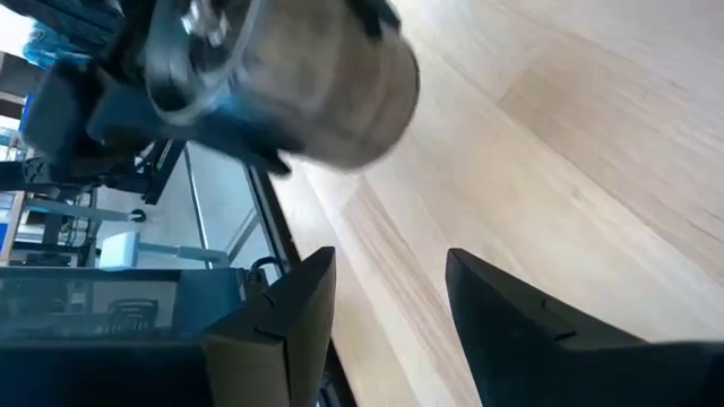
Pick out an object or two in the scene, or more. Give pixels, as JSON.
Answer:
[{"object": "held holder", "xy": [307, 79]}]

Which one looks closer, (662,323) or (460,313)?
(460,313)

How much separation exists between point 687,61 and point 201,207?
295.9 centimetres

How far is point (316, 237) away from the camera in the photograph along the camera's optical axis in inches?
11.67

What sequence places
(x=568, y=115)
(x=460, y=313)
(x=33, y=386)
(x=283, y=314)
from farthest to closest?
(x=568, y=115), (x=460, y=313), (x=283, y=314), (x=33, y=386)

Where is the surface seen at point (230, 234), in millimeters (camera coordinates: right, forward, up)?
(-826, 2332, -213)

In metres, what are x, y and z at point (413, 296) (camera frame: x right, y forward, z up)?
(0.031, 0.217, -0.056)

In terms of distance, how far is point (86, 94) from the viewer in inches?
5.96

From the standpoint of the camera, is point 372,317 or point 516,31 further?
point 372,317

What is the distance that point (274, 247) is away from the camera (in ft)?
1.091

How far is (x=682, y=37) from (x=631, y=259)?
91 millimetres

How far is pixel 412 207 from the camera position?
0.230m

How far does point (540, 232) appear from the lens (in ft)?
0.561

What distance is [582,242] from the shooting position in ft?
0.517

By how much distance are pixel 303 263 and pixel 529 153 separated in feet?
0.457

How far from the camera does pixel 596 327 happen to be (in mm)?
63

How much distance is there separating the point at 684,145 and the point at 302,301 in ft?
0.512

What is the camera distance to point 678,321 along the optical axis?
13.1 cm
